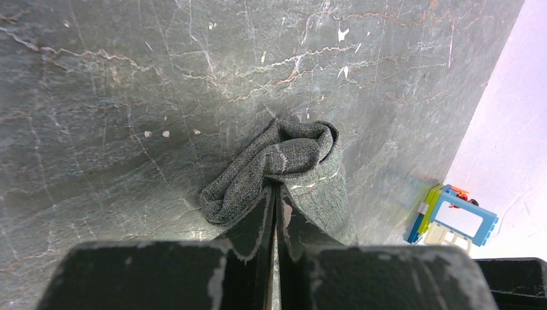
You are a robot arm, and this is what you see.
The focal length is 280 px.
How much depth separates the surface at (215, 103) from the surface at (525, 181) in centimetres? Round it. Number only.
47
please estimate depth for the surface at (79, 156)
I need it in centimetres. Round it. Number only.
9
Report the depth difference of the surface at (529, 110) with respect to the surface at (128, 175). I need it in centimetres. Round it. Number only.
48
